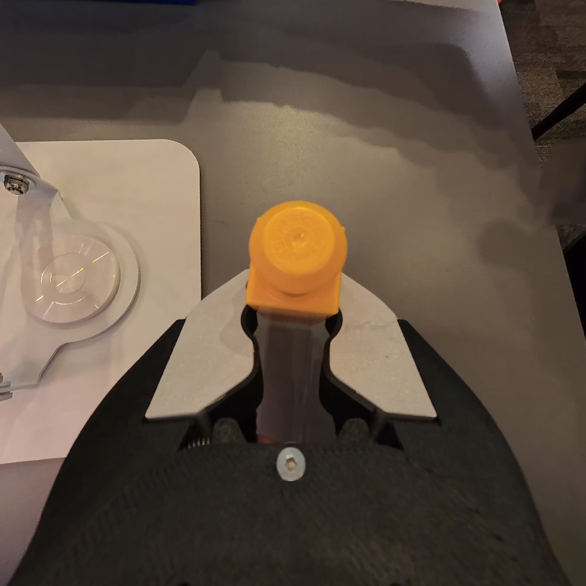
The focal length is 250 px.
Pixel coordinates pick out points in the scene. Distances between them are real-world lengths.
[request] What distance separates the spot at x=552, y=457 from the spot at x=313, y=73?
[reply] about 14.2in
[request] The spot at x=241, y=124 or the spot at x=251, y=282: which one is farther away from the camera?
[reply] the spot at x=241, y=124
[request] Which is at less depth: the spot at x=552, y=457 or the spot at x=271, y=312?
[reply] the spot at x=271, y=312
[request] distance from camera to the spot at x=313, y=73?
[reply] about 8.8in
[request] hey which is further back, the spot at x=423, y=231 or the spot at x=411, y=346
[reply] the spot at x=423, y=231
